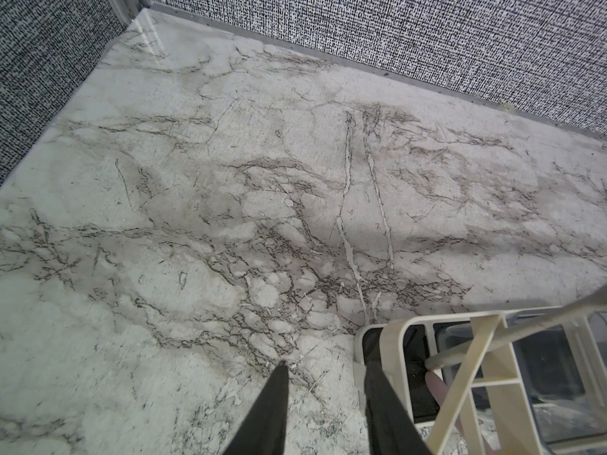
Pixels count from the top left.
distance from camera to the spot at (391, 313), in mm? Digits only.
252

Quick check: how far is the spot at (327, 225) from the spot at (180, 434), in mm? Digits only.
216

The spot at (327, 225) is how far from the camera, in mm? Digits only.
284

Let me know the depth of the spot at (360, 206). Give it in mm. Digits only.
295

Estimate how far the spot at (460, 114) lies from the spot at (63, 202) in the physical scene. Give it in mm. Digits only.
496

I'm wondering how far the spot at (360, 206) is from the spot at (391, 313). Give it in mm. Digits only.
115

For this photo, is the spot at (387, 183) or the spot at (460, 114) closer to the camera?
spot at (387, 183)

